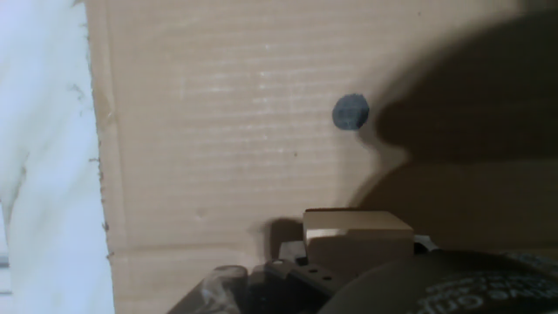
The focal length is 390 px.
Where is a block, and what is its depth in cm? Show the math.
Position in the image: (357, 235)
Edges: (304, 242), (413, 242)
Size in pixels = 413 - 304 = 109 px
True size ~ 4.5 cm
Depth = focal length * true size / size in pixels = 390 * 4.5 / 109 = 16.1 cm
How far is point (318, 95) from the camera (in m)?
0.237
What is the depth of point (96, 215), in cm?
25.4
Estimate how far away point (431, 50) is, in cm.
23.1
